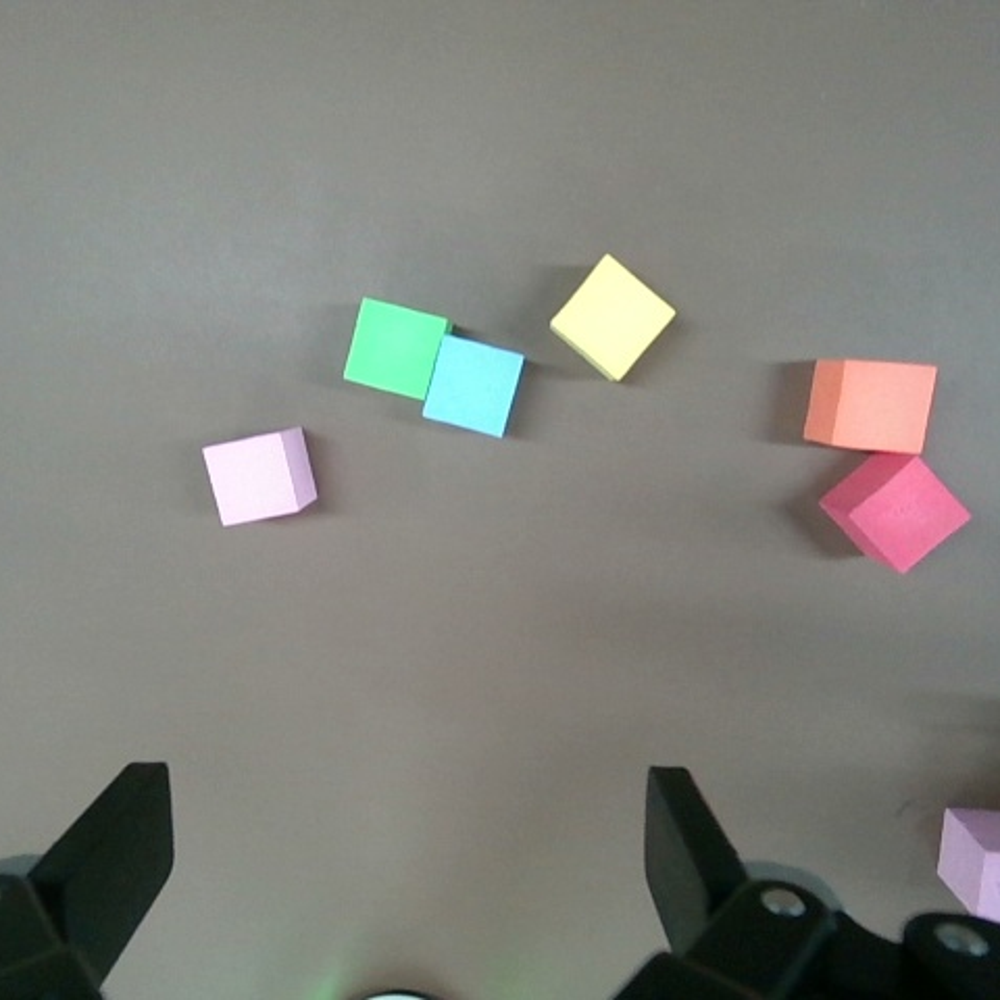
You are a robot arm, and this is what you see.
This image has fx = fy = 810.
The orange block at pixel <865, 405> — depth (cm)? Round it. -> About 55 centimetres
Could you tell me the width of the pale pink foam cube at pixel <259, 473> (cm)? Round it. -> About 7 centimetres
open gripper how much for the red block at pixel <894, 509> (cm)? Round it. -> About 7 centimetres
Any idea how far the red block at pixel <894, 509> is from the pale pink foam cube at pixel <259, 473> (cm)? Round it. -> About 46 centimetres
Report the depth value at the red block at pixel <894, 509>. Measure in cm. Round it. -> About 56 centimetres
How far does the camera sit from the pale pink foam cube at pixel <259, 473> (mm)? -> About 596 millimetres
